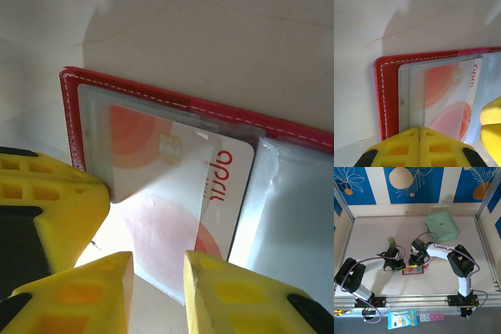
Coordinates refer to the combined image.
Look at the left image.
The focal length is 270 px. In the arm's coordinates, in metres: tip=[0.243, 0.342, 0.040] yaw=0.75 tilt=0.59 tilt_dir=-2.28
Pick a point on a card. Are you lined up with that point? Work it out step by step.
Card: at (163, 181)
Going straight down, the gripper lands at: (188, 228)
Error right in the image ≈ -0.013 m
Error up in the image ≈ 0.019 m
Image right, in the arm's axes = (cos(yaw), sin(yaw)) = (cos(0.75), sin(0.75)) = (0.732, 0.682)
Image up, in the arm's axes = (-sin(yaw), cos(yaw)) = (-0.682, 0.732)
Move = error right × image right + error up × image up = -0.013 × (0.732, 0.682) + 0.019 × (-0.682, 0.732) = (-0.022, 0.005) m
New position = tip + move = (0.243, 0.342) + (-0.022, 0.005) = (0.221, 0.347) m
Length of the move = √((-0.022)² + 0.005²) = 0.023 m
Lined up (within 0.02 m)? 0.023 ≥ 0.02, so no
